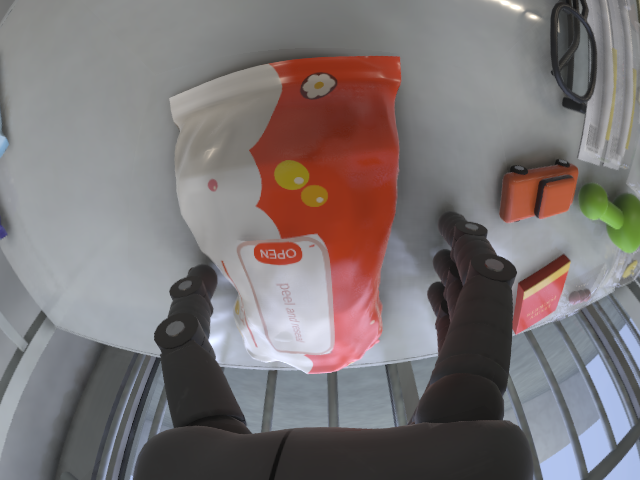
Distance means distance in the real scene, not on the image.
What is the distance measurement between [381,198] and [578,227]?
206 millimetres

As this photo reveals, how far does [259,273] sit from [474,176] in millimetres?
120

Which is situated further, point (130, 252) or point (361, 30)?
point (130, 252)

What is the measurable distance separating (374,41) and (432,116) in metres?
0.04

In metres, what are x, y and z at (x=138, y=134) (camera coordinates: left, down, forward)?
(0.097, -0.056, 0.097)

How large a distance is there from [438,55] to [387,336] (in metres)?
0.20

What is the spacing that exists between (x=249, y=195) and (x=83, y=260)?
0.21 meters

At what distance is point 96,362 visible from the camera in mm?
446

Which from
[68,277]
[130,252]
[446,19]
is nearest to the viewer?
[446,19]

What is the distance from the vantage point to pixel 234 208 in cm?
8.4

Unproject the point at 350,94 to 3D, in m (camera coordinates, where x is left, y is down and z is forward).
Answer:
(-0.011, -0.054, 0.080)

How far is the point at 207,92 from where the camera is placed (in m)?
0.09

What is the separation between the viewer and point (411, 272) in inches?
5.89

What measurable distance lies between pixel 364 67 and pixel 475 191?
88 millimetres

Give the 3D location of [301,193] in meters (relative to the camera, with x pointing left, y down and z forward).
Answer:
(0.006, -0.015, 0.080)

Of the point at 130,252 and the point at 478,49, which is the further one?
the point at 130,252

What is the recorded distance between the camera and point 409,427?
31 millimetres

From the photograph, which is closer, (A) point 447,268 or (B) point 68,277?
(A) point 447,268

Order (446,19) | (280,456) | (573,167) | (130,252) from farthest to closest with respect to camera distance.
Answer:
(130,252) → (573,167) → (446,19) → (280,456)

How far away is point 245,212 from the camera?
0.08 meters

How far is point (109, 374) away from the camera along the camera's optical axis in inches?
16.67

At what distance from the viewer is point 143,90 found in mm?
84

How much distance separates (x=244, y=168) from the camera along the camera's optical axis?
0.08 meters
